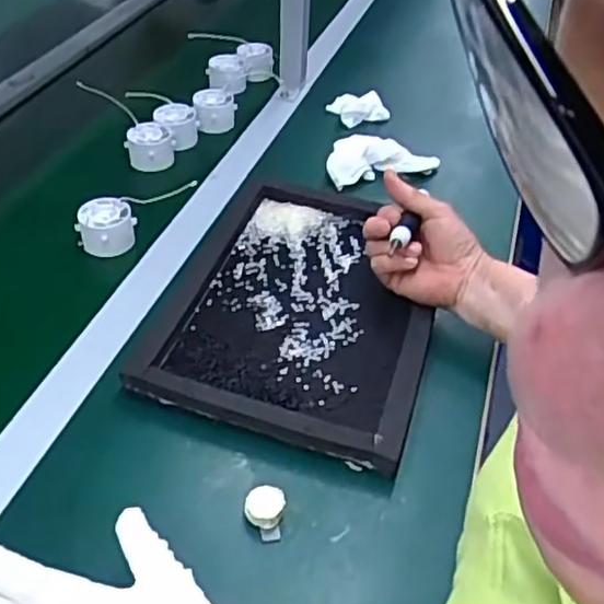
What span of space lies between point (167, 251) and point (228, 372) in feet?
0.610

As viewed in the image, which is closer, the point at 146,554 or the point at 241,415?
the point at 146,554

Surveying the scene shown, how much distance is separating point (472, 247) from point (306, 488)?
0.245 meters

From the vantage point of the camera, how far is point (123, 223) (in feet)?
2.196

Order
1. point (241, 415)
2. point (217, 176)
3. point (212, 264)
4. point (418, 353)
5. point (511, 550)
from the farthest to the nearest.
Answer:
point (217, 176) → point (212, 264) → point (418, 353) → point (241, 415) → point (511, 550)

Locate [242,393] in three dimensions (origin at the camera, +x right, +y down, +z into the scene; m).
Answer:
(-0.046, 0.071, 0.541)

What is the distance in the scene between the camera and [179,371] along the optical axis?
549 millimetres

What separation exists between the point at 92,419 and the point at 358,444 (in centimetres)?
20.1

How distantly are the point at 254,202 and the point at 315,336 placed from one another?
0.200 metres

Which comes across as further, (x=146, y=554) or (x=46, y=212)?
(x=46, y=212)

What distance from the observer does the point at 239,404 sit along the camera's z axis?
0.517 meters

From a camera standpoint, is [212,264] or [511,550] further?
[212,264]

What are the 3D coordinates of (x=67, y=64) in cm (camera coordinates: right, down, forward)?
(-36.5, -37.1, 107.2)

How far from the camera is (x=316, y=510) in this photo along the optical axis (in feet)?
1.602

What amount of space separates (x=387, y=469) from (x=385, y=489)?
1.4 centimetres

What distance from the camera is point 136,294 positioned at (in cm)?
63.2

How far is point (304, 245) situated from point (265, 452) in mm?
246

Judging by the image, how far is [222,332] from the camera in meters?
0.593

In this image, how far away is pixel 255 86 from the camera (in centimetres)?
102.4

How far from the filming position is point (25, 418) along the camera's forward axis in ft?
1.726

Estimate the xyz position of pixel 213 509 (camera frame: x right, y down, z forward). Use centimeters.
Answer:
(-6.1, 14.4, 48.8)

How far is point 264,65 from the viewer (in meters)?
1.020

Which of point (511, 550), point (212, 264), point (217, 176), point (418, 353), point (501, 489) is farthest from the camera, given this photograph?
point (217, 176)
